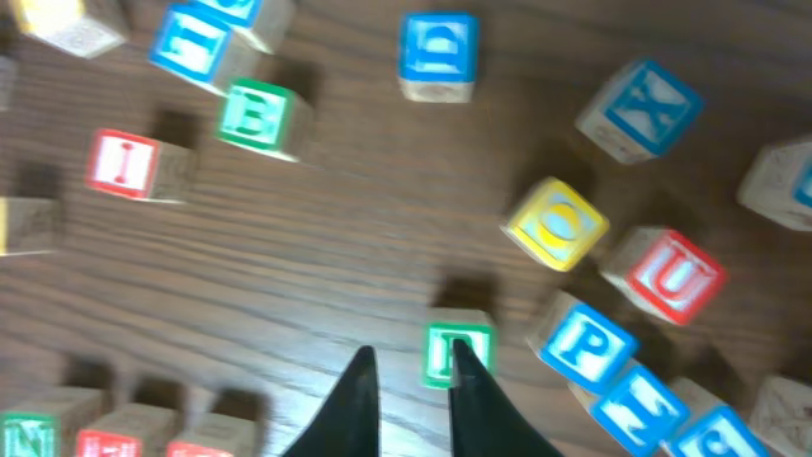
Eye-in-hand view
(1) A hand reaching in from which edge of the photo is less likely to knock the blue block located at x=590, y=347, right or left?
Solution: left
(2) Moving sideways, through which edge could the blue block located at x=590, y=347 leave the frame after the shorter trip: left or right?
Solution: right
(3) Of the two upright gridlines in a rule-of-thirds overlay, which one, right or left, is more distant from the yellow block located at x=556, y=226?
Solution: left
